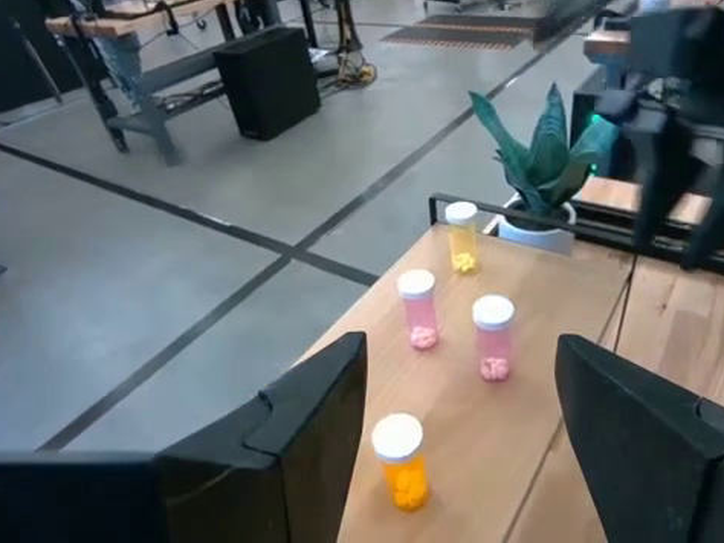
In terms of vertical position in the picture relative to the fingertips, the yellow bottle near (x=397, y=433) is further down.
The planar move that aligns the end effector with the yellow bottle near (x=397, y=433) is 3 cm left and 11 cm down.
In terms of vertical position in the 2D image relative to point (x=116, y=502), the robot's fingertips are further up.
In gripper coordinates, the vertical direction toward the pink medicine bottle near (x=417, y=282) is down.
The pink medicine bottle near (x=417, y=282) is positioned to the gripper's left.
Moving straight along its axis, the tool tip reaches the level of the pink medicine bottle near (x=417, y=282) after 23 cm.
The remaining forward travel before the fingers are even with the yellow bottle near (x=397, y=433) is 12 cm.
